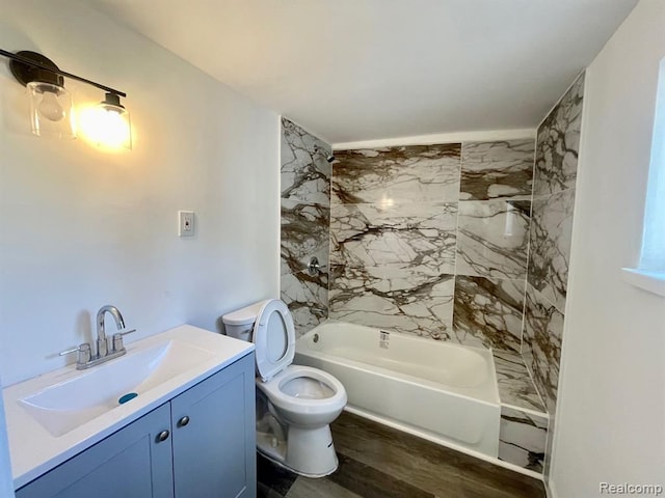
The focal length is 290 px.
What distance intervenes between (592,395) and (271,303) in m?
1.58

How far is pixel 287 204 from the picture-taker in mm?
2260

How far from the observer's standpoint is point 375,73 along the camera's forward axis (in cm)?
146

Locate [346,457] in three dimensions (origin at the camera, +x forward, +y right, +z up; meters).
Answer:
(1.76, 0.09, -1.28)

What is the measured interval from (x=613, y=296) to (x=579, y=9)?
1.02m

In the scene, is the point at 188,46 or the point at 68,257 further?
the point at 188,46

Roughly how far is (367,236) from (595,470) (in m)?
2.12

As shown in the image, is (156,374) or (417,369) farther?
(417,369)

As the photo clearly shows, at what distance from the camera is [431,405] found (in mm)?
1899

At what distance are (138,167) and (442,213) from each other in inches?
87.9

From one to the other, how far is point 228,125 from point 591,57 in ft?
6.01

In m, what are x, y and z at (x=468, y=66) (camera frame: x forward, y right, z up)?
(1.39, 0.66, 0.89)

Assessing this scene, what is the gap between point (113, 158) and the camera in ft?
3.88

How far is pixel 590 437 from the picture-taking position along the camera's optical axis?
1117mm

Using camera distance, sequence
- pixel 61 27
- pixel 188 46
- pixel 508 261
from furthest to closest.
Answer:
pixel 508 261
pixel 188 46
pixel 61 27

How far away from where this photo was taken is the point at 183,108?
1451 millimetres

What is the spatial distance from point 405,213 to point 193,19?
6.77 ft

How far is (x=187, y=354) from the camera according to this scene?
1.24 m

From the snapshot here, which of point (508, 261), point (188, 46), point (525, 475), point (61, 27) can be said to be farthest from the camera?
point (508, 261)

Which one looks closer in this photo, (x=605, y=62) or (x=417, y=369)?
(x=605, y=62)

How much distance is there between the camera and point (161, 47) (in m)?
1.33

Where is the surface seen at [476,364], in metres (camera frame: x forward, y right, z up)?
(2.34, 1.18, -0.95)

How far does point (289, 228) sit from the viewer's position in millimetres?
2314
